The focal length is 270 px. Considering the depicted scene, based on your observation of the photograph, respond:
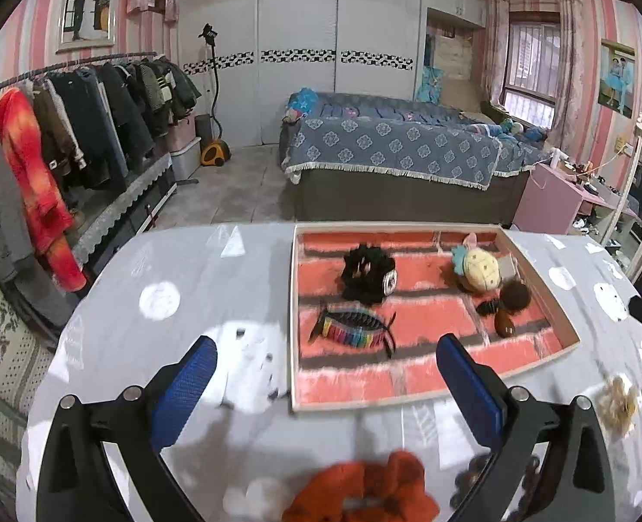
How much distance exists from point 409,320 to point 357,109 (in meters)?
2.793

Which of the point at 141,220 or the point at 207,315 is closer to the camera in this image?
the point at 207,315

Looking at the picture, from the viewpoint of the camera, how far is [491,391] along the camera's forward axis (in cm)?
6.4

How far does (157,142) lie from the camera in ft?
6.428

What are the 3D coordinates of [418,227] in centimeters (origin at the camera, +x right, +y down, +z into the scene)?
(14.1, -4.8, 36.6)

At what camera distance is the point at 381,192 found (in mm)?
1528

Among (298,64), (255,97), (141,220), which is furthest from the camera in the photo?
(255,97)

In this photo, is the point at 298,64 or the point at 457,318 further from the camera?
the point at 298,64

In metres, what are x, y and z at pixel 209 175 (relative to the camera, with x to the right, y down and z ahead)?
(-1.160, -0.885, 2.514)

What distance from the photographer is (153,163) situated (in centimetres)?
176.5

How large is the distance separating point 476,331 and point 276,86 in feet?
11.064

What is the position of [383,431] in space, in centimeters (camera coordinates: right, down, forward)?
(5.2, 14.2, 18.6)

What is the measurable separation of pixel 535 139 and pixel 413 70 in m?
1.716

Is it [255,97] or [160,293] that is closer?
[160,293]

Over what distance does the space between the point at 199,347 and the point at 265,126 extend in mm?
3471

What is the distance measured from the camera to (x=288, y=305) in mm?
286

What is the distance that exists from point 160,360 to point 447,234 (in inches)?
16.22

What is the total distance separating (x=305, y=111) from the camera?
6.996ft

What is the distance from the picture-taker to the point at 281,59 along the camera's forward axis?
249.6cm

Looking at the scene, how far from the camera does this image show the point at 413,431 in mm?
184

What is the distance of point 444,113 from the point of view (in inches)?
103.43

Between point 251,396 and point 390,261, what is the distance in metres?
0.184

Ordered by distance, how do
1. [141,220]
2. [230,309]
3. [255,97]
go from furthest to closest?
[255,97] > [141,220] > [230,309]
